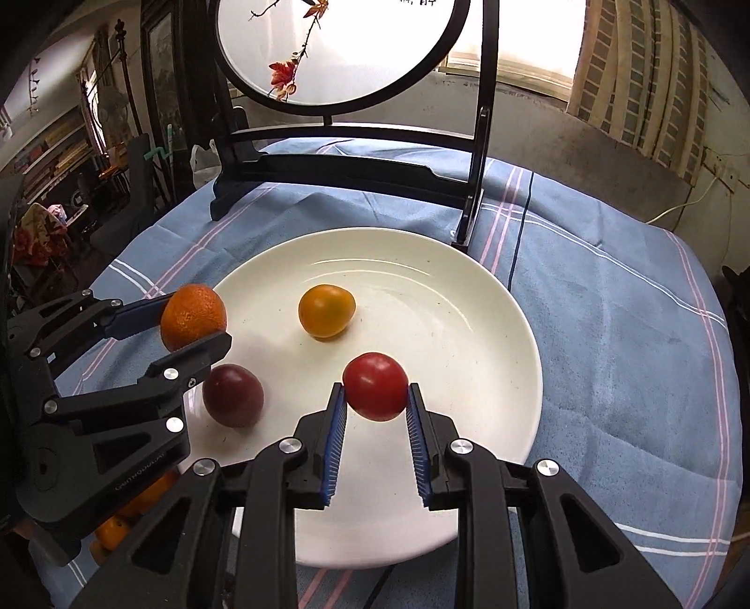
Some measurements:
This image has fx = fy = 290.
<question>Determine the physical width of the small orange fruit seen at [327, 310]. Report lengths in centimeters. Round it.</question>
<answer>4cm.</answer>
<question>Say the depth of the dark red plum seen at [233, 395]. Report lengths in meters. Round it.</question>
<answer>0.15m.</answer>
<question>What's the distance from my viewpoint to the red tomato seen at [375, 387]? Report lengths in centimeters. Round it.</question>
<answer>11cm.</answer>
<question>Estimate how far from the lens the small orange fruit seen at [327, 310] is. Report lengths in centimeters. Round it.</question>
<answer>19cm.</answer>
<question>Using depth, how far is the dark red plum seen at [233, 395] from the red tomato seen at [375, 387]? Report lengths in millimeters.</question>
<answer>94mm.</answer>
